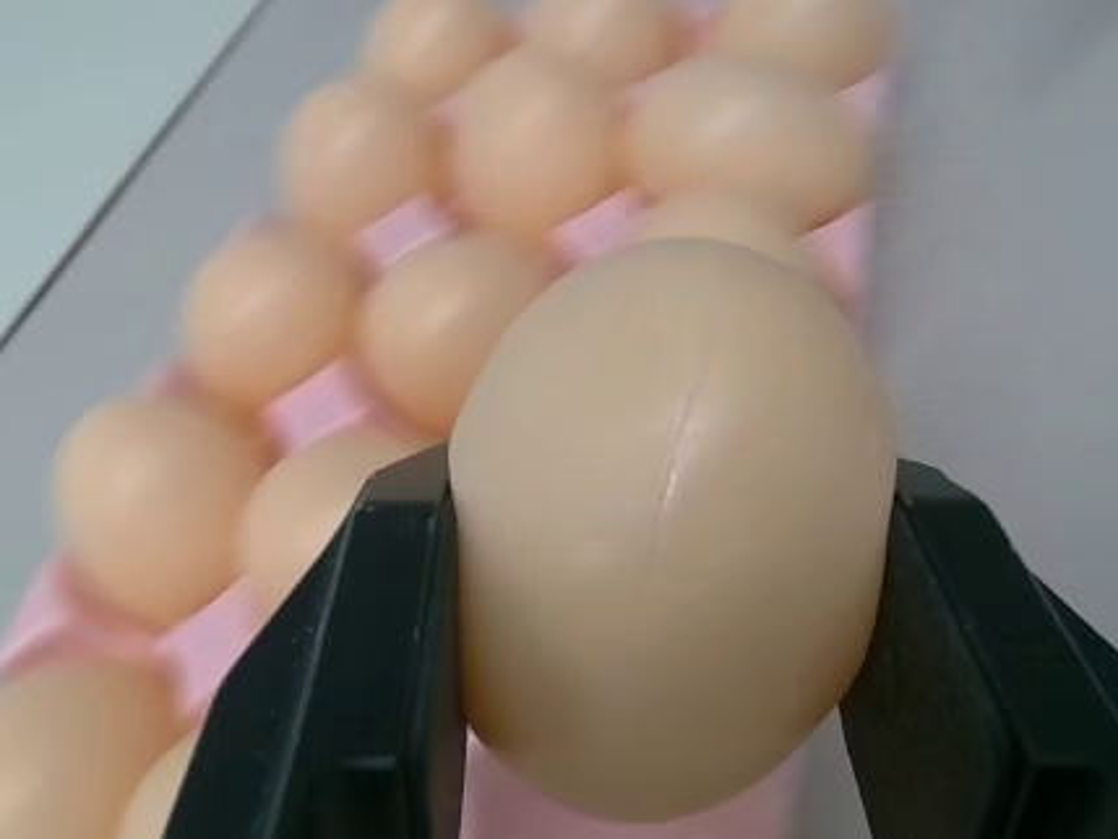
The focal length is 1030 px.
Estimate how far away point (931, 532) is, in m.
0.077
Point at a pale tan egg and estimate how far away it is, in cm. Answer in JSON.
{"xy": [673, 449], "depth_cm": 7.6}
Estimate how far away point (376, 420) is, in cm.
18.0
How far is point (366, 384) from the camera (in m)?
0.183
